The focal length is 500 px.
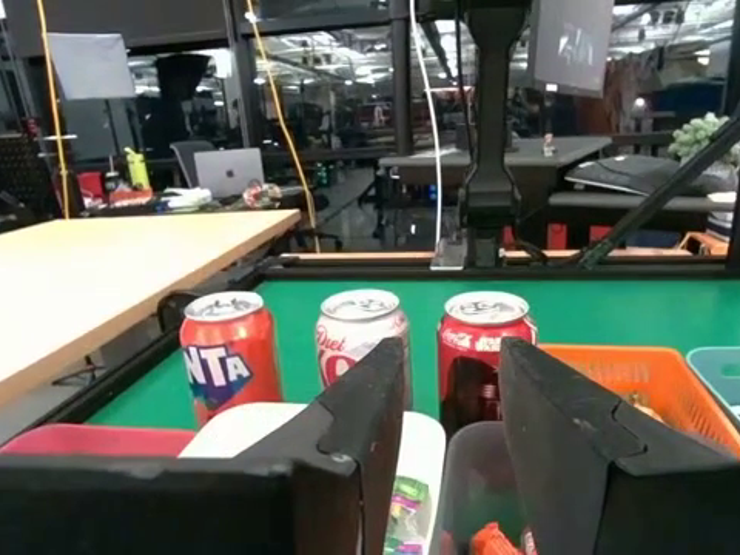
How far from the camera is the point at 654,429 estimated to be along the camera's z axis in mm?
65

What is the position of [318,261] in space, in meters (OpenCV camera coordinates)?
(-0.088, -0.028, 0.870)

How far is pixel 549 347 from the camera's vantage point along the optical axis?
0.401 metres

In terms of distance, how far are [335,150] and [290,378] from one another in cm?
339.2

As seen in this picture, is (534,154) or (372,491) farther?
(534,154)

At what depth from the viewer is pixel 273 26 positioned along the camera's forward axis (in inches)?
138.61

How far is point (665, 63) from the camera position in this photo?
3426 millimetres

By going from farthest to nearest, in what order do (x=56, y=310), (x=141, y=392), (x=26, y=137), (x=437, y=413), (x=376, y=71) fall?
1. (x=376, y=71)
2. (x=26, y=137)
3. (x=56, y=310)
4. (x=141, y=392)
5. (x=437, y=413)

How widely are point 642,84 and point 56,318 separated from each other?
3.961m

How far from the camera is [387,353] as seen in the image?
9.9cm

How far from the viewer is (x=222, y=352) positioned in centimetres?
33.8

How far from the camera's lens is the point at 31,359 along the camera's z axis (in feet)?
1.786

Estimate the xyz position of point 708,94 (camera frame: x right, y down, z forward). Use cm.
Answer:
(240.2, -129.8, 339.9)

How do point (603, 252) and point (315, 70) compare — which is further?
point (315, 70)

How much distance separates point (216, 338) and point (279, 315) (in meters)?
0.339

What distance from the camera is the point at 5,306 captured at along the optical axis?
724 mm

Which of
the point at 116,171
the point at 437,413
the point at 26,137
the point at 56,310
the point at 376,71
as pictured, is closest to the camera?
the point at 437,413

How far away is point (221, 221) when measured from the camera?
4.108 ft

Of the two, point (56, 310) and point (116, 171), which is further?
point (116, 171)

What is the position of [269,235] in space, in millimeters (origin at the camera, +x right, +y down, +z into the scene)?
(-225, -95, 1136)

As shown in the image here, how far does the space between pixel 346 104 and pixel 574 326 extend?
134.89 inches

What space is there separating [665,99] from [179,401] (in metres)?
4.025

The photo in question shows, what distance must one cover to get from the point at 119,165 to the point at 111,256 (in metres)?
1.996
